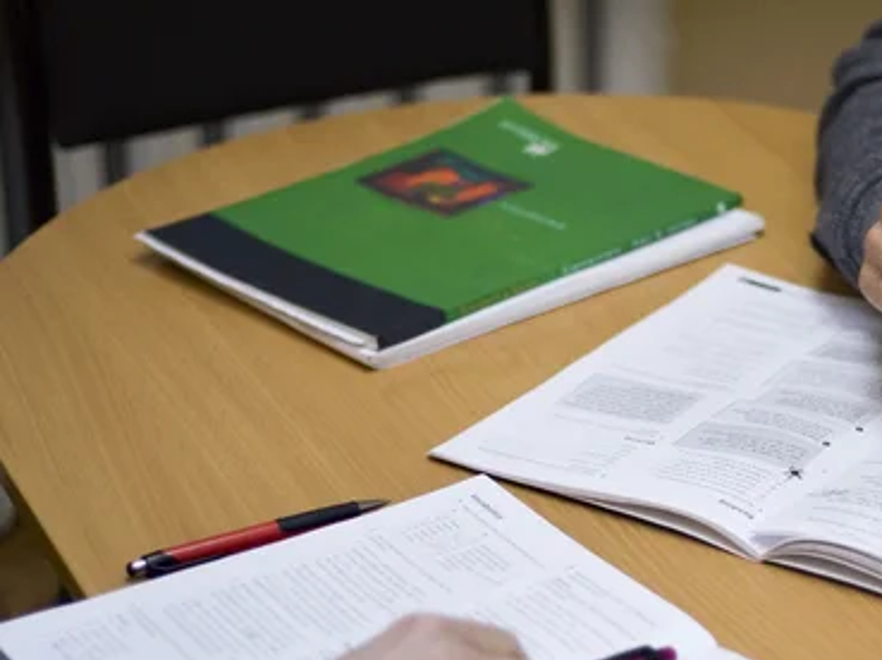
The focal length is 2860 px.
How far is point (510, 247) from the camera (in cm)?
159.0
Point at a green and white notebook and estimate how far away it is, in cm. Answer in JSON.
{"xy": [455, 235], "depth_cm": 160.6}
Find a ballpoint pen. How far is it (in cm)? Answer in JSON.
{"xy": [242, 539], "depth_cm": 132.8}
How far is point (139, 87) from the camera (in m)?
1.877
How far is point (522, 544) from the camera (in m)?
1.337
